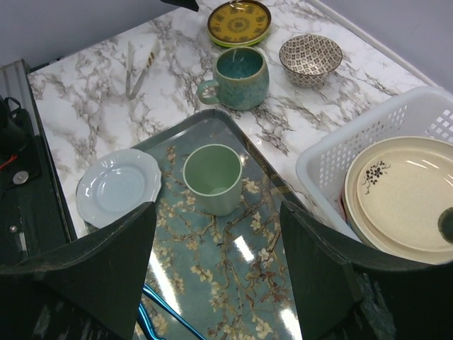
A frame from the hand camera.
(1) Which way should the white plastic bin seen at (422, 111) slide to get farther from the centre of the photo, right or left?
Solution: right
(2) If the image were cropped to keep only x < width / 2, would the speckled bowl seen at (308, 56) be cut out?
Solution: yes
